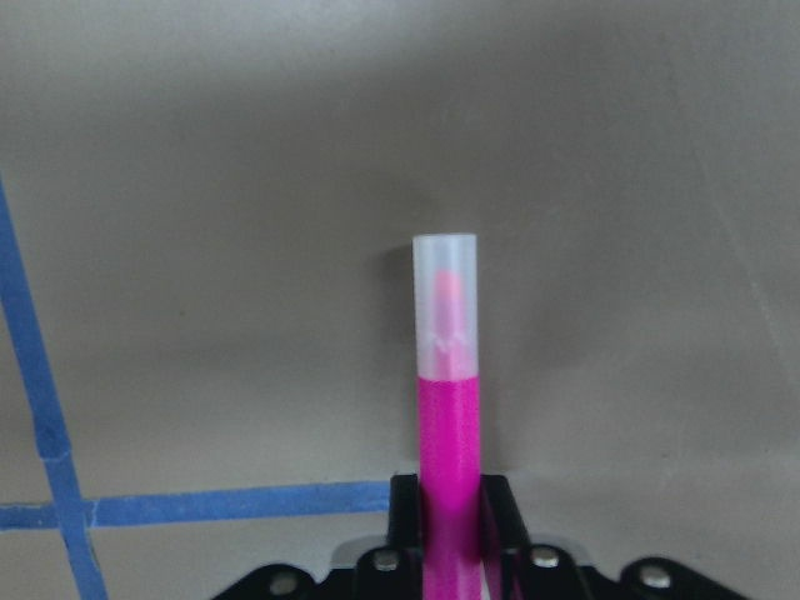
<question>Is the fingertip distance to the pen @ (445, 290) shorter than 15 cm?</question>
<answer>Yes.</answer>
